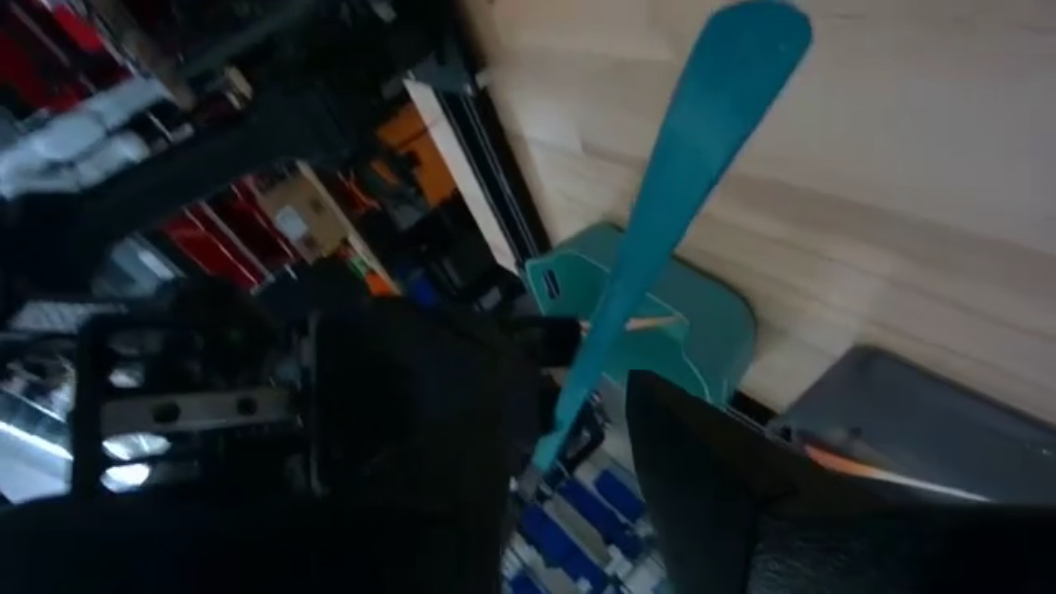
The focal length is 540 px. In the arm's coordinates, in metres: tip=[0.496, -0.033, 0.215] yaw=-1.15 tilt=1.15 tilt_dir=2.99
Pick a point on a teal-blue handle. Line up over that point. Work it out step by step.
Teal-blue handle: pixel (685, 197)
Going straight down, the gripper lands: above the image
Offset right in the image ≈ -0.014 m
Offset up in the image ≈ 0.024 m, ignoring height (the point only appears below the landing spot because of the viewpoint)
Image right, in the arm's axes = (cos(yaw), sin(yaw)) = (cos(-1.15), sin(-1.15)) = (0.408, -0.913)
Image up, in the arm's axes = (-sin(yaw), cos(yaw)) = (0.913, 0.408)
Move = offset right * image right + offset up * image up = -0.014 * (0.408, -0.913) + 0.024 * (0.913, 0.408) = (0.016, 0.023) m
New position = tip + move = (0.496, -0.033) + (0.016, 0.023) = (0.512, -0.010) m
Distance to move = sqrt(0.016^2 + 0.023^2) = 0.028 m
Lined up before moving (within 0.02 m)? 0.028 >= 0.02, so no
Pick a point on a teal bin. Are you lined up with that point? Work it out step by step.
Teal bin: pixel (702, 322)
Going straight down, the gripper lands: above the image
Offset right in the image ≈ -0.004 m
Offset up in the image ≈ -0.267 m
Image right, in the arm's axes = (cos(yaw), sin(yaw)) = (cos(-1.15), sin(-1.15)) = (0.408, -0.913)
Image up, in the arm's axes = (-sin(yaw), cos(yaw)) = (0.913, 0.408)
Move = offset right * image right + offset up * image up = -0.004 * (0.408, -0.913) + (-0.267) * (0.913, 0.408) = (-0.245, -0.105) m
New position = tip + move = (0.496, -0.033) + (-0.245, -0.105) = (0.251, -0.138) m
Distance to move = sqrt((-0.245)^2 + (-0.105)^2) = 0.267 m
Lined up (within 0.02 m)? 0.267 >= 0.02, so no
